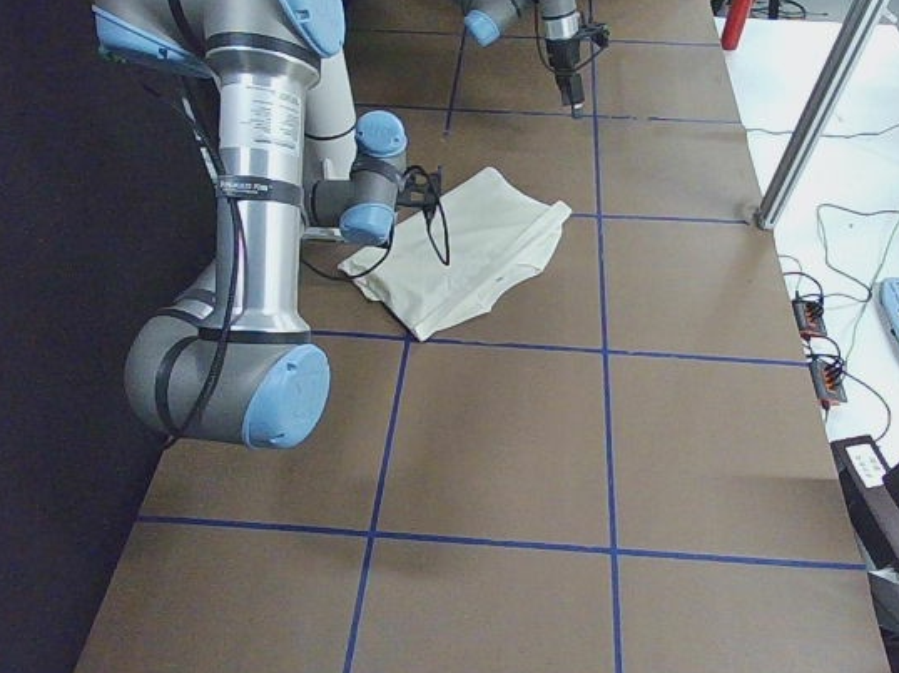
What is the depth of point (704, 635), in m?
0.930
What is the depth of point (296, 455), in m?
1.100
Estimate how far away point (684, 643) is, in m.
0.924
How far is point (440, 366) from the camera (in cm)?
121.3
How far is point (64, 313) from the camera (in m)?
0.889
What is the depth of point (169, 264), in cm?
116.4
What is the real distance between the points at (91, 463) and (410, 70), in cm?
136.9
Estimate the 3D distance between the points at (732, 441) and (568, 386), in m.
0.312
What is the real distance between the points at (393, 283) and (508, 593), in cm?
66.6
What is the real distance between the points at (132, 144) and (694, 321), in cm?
108.2
